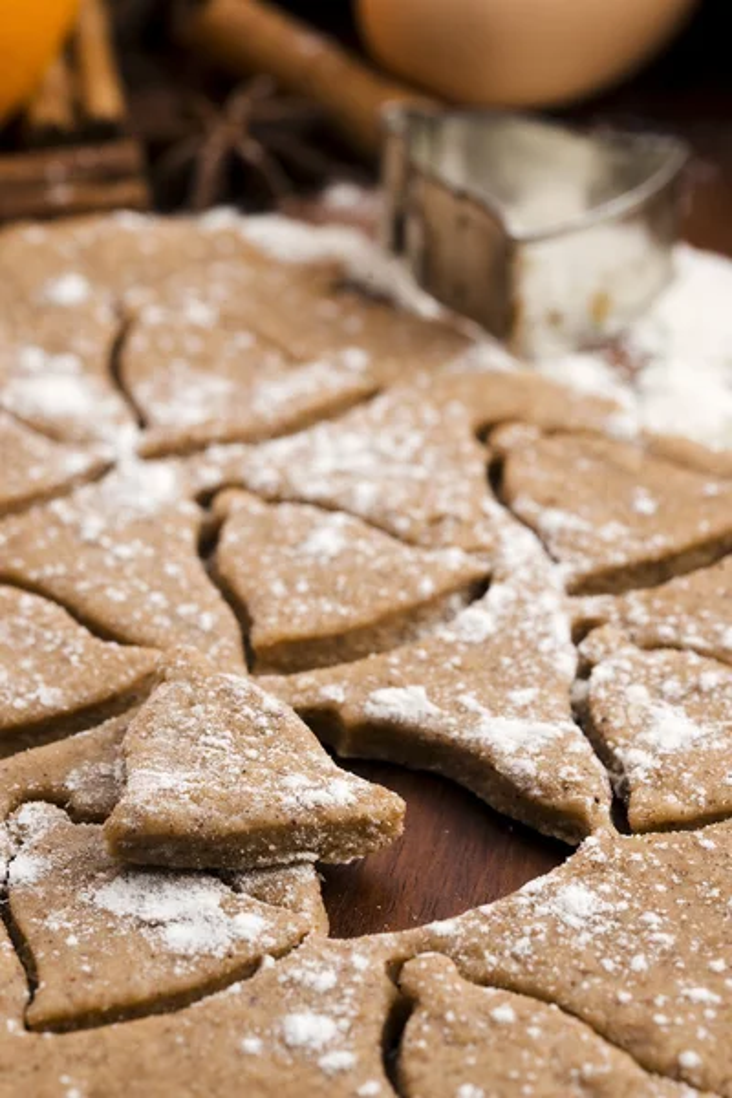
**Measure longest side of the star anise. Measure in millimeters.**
~34 millimeters

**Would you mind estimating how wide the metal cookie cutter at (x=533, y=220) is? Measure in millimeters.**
~52 millimeters

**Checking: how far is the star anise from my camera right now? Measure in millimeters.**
~451 millimeters

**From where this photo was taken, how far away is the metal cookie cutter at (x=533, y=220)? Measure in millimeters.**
~418 millimeters

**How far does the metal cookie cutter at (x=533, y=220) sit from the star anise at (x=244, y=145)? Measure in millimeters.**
~67 millimeters

